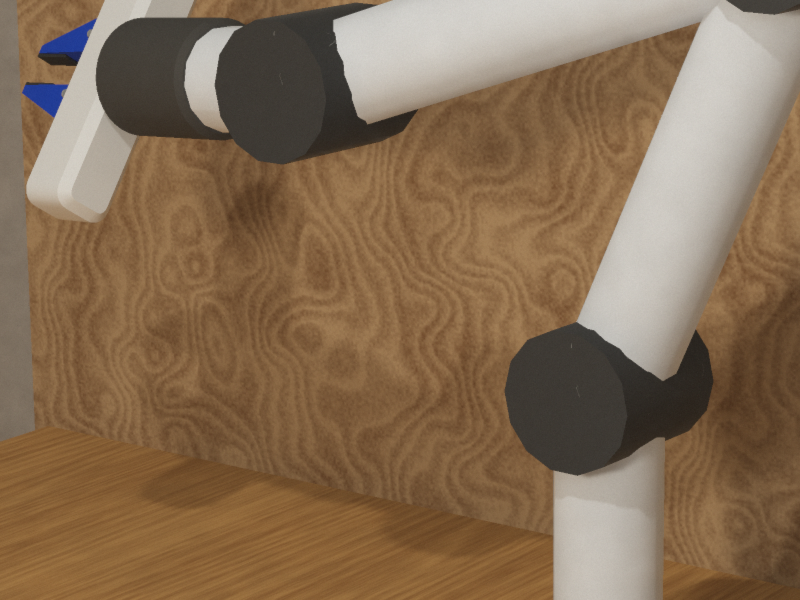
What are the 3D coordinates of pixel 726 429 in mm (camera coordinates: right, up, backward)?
(172, -68, -1445)

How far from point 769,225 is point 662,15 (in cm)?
27.3

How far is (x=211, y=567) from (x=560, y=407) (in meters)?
0.327

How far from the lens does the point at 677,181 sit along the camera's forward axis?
1.171 m

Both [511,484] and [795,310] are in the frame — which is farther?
[511,484]

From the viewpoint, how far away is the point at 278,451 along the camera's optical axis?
1637 millimetres

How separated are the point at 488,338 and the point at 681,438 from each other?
0.428ft

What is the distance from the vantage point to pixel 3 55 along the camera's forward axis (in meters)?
4.127

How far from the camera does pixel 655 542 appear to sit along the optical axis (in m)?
1.246

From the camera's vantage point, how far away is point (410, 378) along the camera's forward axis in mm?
1566

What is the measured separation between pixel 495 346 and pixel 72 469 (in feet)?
0.964

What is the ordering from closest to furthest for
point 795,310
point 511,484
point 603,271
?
1. point 603,271
2. point 795,310
3. point 511,484

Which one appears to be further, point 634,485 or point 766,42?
point 634,485

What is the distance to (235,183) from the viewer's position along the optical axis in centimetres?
161.6

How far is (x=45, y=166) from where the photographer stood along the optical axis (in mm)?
1360

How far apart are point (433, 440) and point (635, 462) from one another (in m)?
0.346

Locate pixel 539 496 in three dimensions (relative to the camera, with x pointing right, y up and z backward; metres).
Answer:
(0.078, -0.109, -1.527)

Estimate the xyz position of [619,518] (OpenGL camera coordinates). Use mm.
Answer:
(99, -98, -1234)

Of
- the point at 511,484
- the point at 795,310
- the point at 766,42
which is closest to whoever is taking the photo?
the point at 766,42

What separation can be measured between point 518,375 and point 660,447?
73mm

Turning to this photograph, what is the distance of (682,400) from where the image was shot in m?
1.235

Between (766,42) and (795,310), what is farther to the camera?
(795,310)

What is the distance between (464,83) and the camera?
1210 mm
